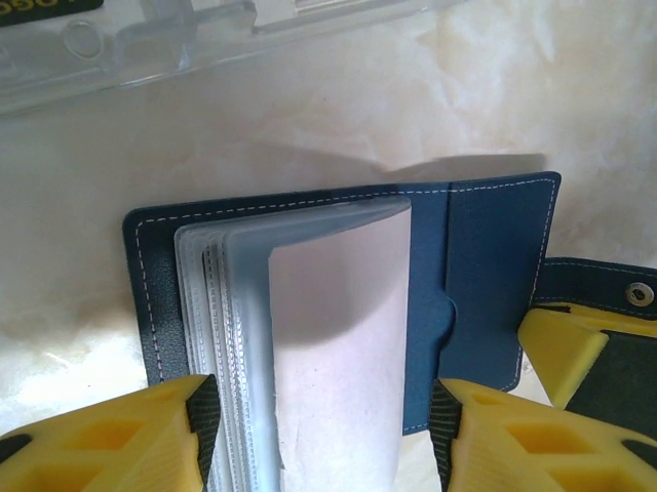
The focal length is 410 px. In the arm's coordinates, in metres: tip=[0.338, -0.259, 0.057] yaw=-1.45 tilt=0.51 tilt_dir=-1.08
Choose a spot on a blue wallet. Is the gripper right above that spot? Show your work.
Blue wallet: at (479, 231)
Where the gripper would land: (299, 365)
Gap right in the image ~ 0.083 m
Gap up in the image ~ 0.024 m
Image right, in the arm's axes = (cos(yaw), sin(yaw)) = (cos(-1.45), sin(-1.45)) = (0.121, -0.993)
Image up, in the arm's axes = (-sin(yaw), cos(yaw)) = (0.993, 0.121)
Move = gap right * image right + gap up * image up = 0.083 * (0.121, -0.993) + 0.024 * (0.993, 0.121) = (0.034, -0.080) m
Goal = tip + move = (0.338, -0.259) + (0.034, -0.080) = (0.372, -0.339) m
Distance to move = sqrt(0.034**2 + (-0.080)**2) = 0.087 m
Lined up (within 0.02 m)? 0.087 >= 0.02, so no
